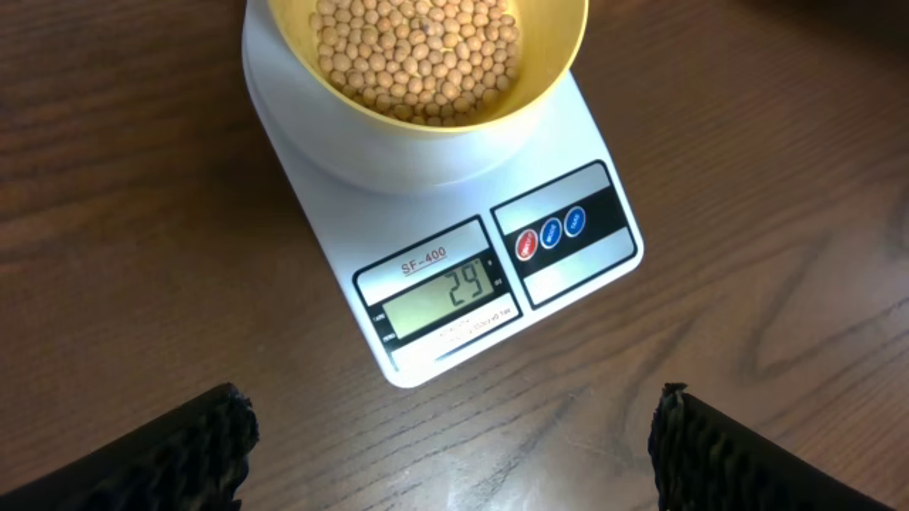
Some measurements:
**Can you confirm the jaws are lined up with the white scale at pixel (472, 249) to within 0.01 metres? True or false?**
False.

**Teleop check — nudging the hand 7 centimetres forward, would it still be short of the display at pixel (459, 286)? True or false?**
True.

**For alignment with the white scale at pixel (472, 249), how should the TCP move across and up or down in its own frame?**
Right 0.7 centimetres / down 2.4 centimetres.

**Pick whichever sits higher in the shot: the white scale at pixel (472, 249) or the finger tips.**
The white scale at pixel (472, 249).

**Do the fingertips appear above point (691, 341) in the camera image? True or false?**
False.

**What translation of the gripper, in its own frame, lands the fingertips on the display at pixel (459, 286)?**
Right 0.1 centimetres / down 4.0 centimetres / forward 12.5 centimetres.

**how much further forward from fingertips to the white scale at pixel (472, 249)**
13.3 centimetres.

